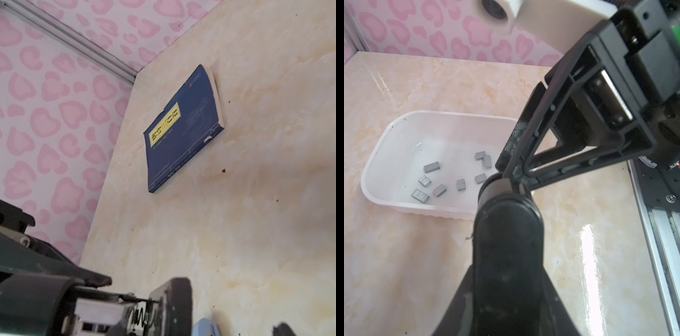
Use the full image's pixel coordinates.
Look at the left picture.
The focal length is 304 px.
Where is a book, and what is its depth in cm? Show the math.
Location: (183, 131)
Edges: (147, 174), (215, 91)
Size in pixels = √((215 - 147)² + (174 - 91)²) = 107 px
True size ≈ 18.6 cm
Depth = focal length × true size / size in pixels = 304 × 18.6 / 107 = 52.8 cm
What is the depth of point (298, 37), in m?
0.376
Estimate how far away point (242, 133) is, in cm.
39.6
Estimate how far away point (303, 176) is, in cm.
29.9
